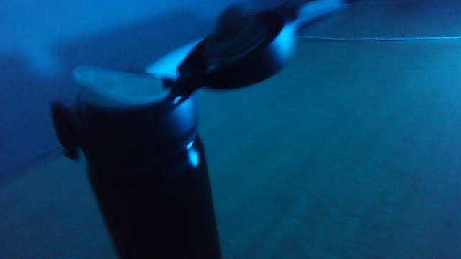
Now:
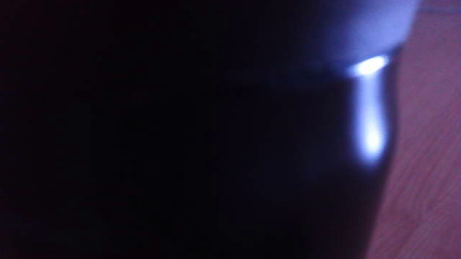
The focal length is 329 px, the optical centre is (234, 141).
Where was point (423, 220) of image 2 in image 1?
[303, 202]
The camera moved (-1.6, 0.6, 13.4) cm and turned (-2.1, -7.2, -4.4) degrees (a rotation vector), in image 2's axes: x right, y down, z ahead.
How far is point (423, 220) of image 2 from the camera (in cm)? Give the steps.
In image 1: (303, 202)
Lens distortion: small
Corrected for the turn = (303, 202) rotated by (2.1, 7.2, 4.4) degrees = (342, 198)
Disparity in x = 342 - 423 = -81 px
Pixels from centre = 342 - 234 = 108 px
Depth = (focal length * move right - pixels from centre * move ahead) / disparity = (329 * (-1.6) - 108 * 13.4) / (-81) = (-526.4 - 1447.2) / (-81) = -1973.6 / (-81) = 24.4 cm
